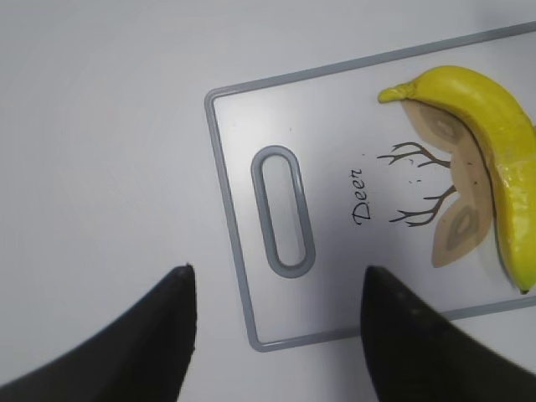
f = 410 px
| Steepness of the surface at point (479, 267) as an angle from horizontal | 0 deg |
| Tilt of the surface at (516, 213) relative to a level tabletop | 11 deg |
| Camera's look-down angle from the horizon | 84 deg |
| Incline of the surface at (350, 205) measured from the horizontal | 0 deg |
